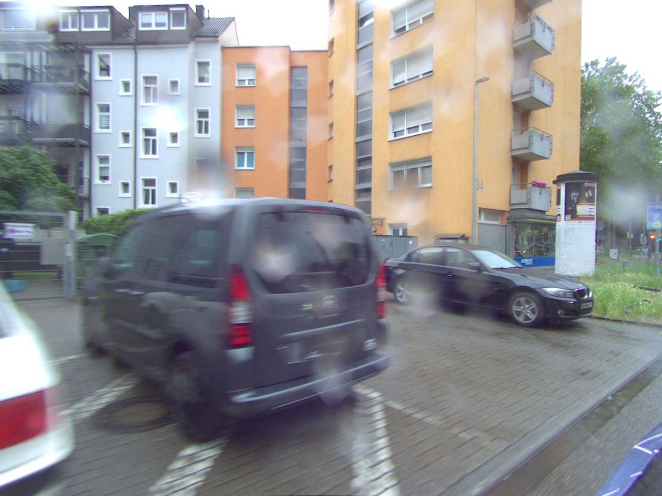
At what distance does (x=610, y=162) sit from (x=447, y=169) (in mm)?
25085

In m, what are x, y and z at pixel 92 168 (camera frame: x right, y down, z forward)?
(-15.69, -5.00, 26.43)

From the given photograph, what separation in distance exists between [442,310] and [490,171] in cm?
1359

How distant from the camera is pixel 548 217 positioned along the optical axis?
2242 centimetres

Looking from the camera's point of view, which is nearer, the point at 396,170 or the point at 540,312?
the point at 540,312

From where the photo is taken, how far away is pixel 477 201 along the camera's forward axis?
19120 mm

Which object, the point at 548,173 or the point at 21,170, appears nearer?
the point at 21,170

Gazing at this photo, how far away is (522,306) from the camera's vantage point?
7.58m

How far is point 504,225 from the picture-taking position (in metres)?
21.4

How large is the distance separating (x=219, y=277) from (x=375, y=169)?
21.7 m

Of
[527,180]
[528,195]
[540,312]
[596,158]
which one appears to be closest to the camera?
[540,312]

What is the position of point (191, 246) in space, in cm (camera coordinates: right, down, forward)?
(-108, -1, 315)

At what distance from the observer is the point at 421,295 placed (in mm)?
9151

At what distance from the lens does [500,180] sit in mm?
20884

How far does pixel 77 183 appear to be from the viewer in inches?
1095

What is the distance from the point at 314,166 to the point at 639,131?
28.8m

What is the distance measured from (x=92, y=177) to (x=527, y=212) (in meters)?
26.4

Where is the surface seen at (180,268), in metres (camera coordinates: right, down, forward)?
(-1.19, 0.16, 3.23)

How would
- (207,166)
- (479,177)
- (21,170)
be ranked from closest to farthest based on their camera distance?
(21,170)
(479,177)
(207,166)

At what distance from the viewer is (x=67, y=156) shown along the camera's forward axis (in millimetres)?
27739

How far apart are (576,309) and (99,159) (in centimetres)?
2845

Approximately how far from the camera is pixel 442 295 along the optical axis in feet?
28.8

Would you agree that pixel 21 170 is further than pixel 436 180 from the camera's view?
No
